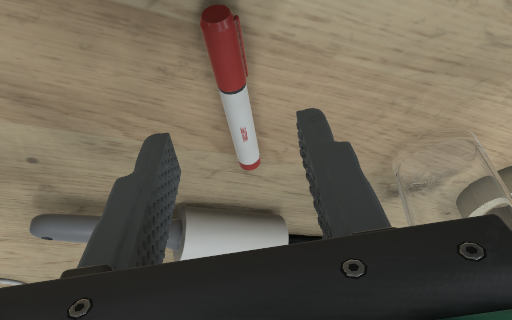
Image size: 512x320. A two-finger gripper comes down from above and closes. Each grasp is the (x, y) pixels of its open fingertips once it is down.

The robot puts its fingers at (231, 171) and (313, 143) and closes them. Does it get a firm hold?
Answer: No

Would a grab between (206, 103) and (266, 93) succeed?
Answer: Yes

